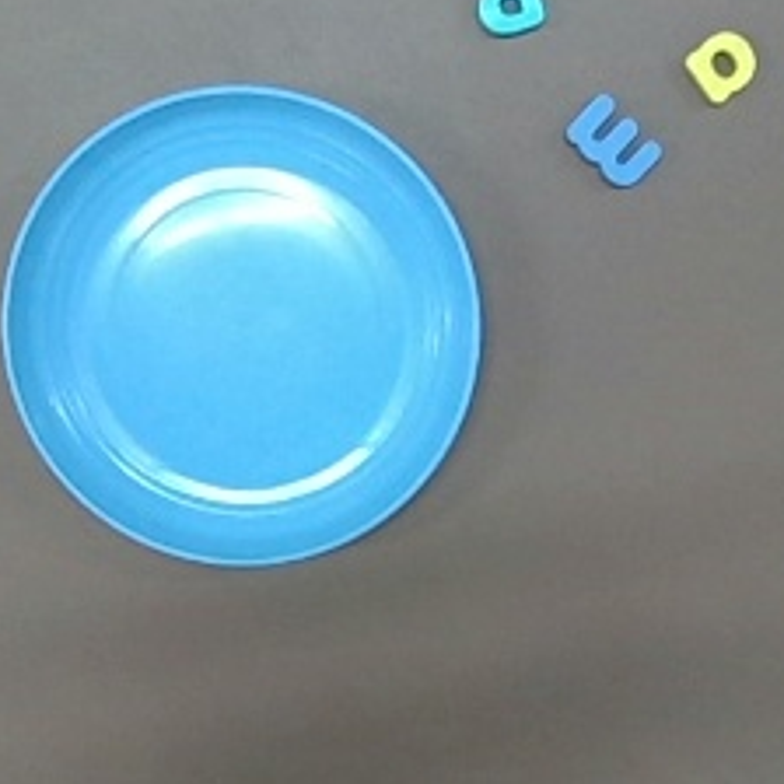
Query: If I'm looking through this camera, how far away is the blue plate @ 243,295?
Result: approx. 57.7 cm
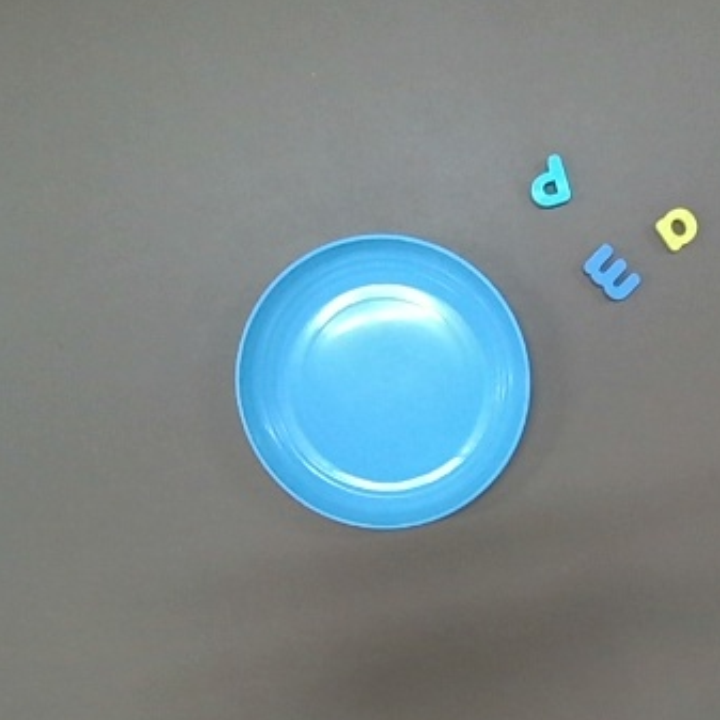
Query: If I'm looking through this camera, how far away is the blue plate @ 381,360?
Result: approx. 57.3 cm
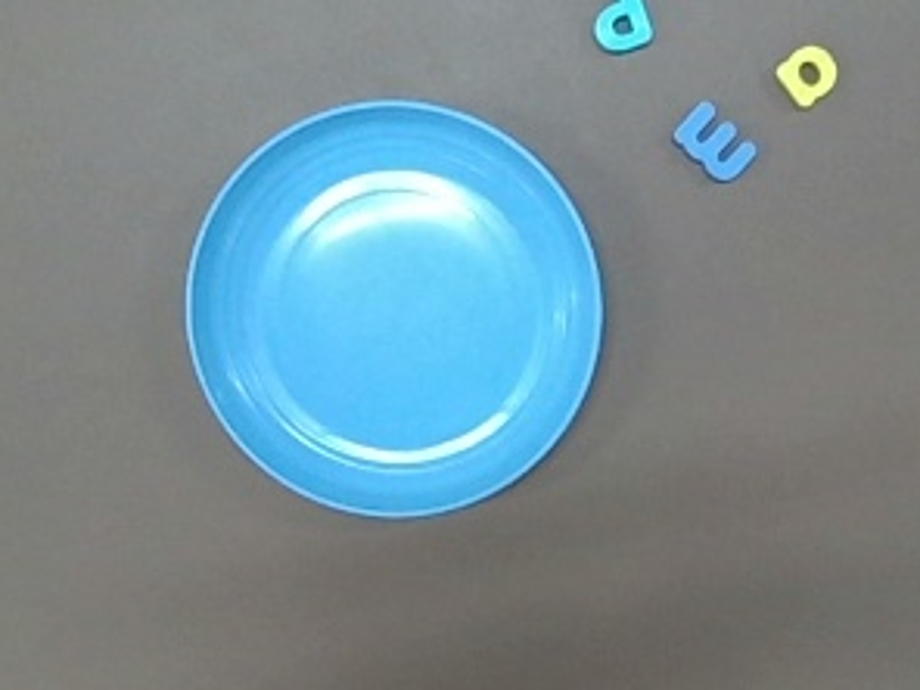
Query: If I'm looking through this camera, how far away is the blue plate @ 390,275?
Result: approx. 58.8 cm
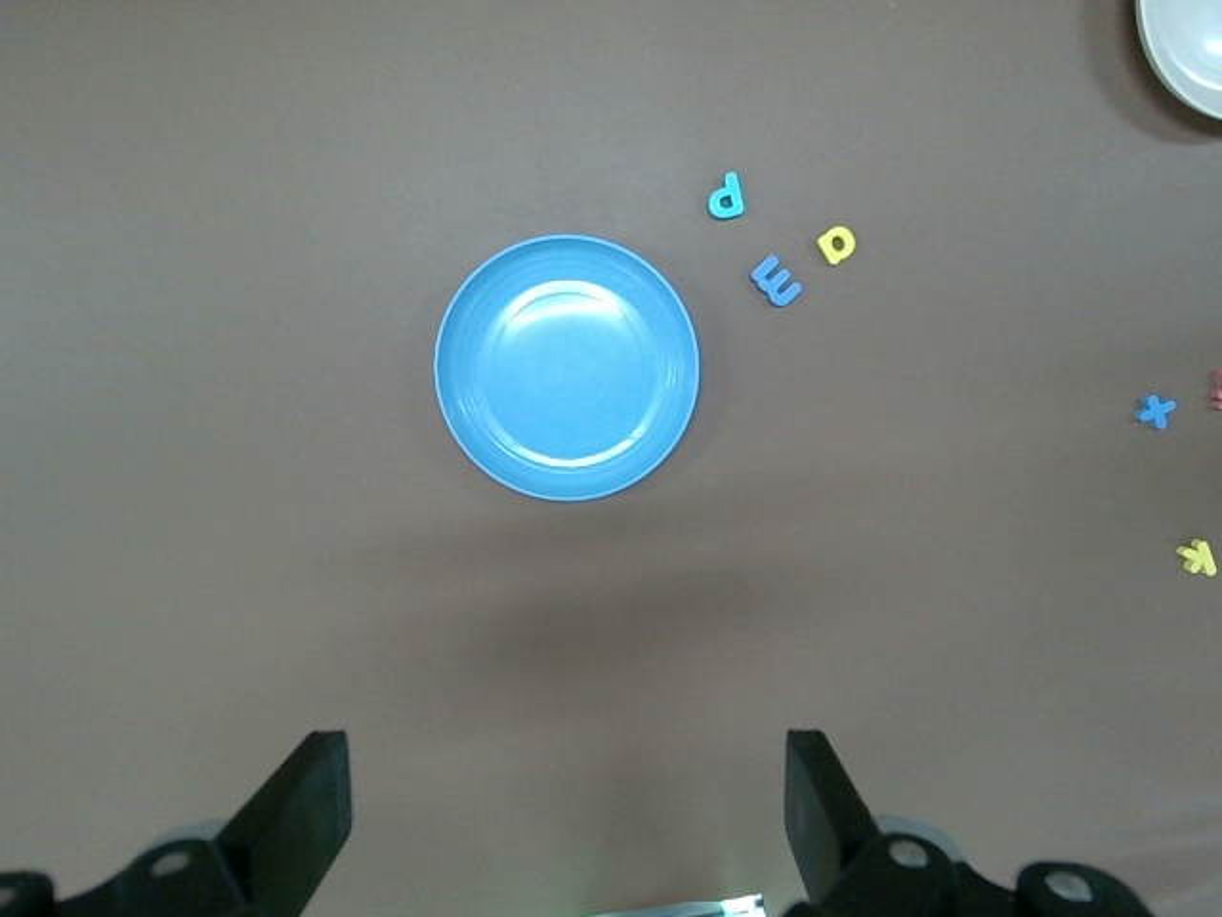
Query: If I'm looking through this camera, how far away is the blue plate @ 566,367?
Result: approx. 57.2 cm
